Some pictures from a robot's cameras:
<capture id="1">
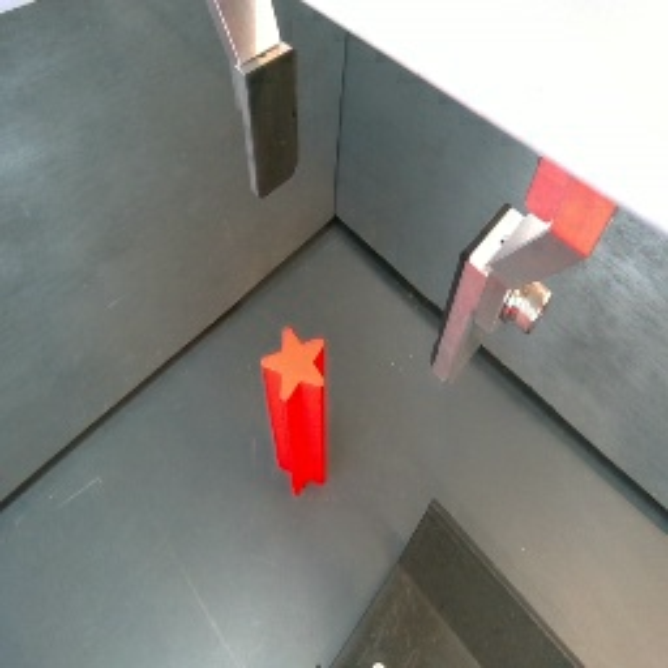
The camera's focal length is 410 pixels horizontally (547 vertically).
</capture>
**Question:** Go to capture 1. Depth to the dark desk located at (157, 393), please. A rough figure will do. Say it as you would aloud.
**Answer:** thirty-three centimetres

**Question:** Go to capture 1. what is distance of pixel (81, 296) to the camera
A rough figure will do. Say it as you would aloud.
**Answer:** thirty centimetres

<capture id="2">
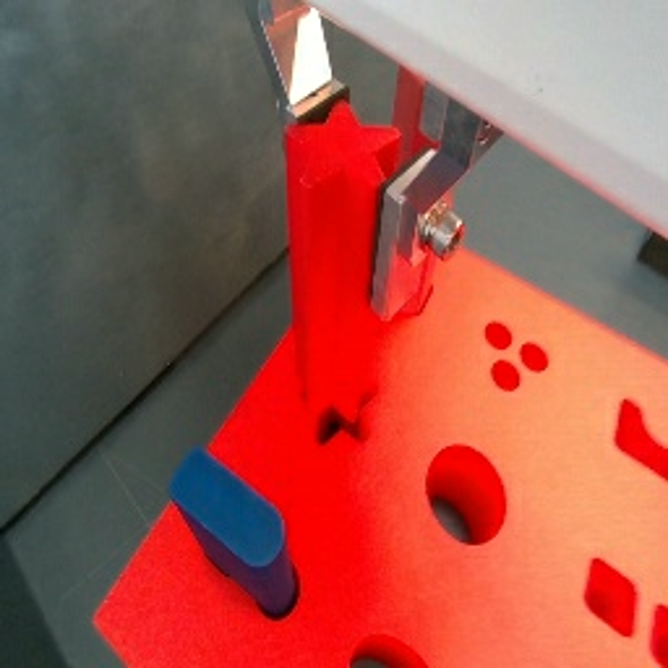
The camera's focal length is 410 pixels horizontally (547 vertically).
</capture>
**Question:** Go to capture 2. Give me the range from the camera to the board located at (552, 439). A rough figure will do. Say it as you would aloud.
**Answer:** twenty centimetres

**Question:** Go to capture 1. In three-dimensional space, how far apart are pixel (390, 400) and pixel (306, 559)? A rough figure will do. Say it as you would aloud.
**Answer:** eleven centimetres

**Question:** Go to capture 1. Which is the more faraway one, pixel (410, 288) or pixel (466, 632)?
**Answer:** pixel (410, 288)

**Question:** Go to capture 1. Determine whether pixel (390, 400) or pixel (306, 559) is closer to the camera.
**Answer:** pixel (306, 559)

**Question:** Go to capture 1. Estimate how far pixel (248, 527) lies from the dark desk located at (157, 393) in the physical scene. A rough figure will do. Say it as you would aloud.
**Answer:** twelve centimetres

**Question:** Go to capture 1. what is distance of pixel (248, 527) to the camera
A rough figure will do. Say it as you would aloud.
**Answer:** twenty-eight centimetres

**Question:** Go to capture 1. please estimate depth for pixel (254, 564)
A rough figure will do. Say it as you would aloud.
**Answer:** twenty-seven centimetres

